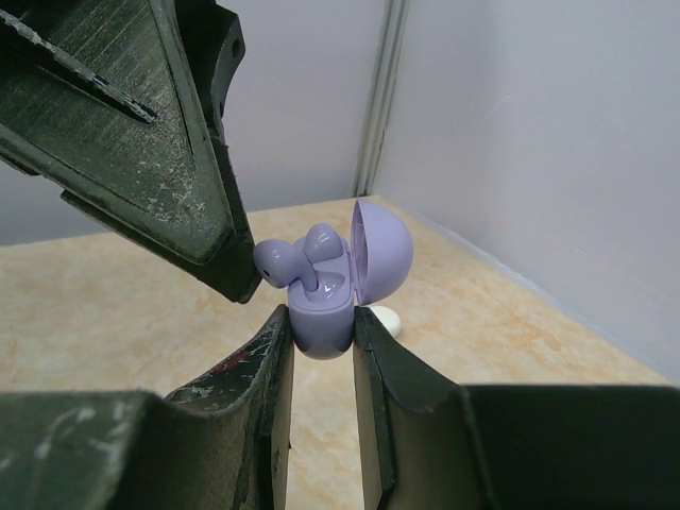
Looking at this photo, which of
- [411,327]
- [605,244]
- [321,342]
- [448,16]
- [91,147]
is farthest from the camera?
[448,16]

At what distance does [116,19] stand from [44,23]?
16 mm

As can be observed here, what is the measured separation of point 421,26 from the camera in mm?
736

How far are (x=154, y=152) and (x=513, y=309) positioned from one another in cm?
58.4

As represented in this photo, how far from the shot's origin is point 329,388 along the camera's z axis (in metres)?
0.417

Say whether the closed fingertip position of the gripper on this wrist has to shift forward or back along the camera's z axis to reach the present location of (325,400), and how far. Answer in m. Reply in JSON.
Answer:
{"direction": "forward", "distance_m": 0.254}

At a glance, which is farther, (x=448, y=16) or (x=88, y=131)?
(x=448, y=16)

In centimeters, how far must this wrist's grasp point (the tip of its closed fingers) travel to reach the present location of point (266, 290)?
40.0

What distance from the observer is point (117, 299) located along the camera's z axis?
1.571 feet

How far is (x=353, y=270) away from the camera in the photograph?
0.131m

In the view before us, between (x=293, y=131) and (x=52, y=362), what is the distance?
0.541 meters

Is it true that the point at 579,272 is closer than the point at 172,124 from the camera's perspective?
No

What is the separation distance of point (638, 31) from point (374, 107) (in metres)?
0.450

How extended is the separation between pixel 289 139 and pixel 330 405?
20.82 inches

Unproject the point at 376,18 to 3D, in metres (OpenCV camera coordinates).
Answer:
(0.067, -0.437, 0.753)

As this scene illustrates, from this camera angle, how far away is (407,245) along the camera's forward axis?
0.126 meters

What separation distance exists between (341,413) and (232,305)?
193mm

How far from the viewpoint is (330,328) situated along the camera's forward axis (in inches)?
4.72

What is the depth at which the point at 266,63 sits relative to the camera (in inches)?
26.72

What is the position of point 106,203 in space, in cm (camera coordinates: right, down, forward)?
(-5.1, -1.2, 9.1)

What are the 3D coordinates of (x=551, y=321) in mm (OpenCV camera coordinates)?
(298, 88, 581)

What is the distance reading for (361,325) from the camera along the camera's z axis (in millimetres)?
123

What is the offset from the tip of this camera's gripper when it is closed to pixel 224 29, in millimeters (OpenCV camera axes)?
(-42, -112, 16)

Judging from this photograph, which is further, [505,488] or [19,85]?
[19,85]

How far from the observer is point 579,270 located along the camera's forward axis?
59.0 cm

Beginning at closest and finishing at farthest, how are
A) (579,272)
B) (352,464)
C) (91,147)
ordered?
(91,147) < (352,464) < (579,272)

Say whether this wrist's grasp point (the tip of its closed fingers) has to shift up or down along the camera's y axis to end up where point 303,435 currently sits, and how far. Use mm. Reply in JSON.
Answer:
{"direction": "down", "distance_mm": 136}
